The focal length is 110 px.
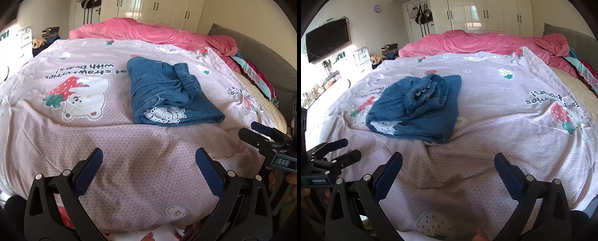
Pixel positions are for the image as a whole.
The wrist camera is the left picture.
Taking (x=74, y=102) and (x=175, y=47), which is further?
(x=175, y=47)

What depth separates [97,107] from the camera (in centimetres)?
17.9

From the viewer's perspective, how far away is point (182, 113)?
0.176 metres

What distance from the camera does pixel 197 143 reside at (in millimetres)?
166

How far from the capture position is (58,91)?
190 mm

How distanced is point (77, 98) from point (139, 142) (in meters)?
0.143

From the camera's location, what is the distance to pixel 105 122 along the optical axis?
0.530 feet

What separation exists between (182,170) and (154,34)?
86.8 centimetres

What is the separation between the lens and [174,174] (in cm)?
12.9

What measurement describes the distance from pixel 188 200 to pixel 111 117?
16.0 cm

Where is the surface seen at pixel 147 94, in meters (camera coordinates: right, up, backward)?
(-0.001, 0.031, -0.148)

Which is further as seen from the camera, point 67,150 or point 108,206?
point 67,150

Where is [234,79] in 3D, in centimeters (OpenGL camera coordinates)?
(48.4, 21.8, -47.9)

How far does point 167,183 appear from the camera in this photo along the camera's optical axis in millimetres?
122

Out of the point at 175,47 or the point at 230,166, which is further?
the point at 175,47

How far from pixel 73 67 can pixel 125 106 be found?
23.6 cm

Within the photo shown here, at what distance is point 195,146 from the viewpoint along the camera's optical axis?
160 millimetres
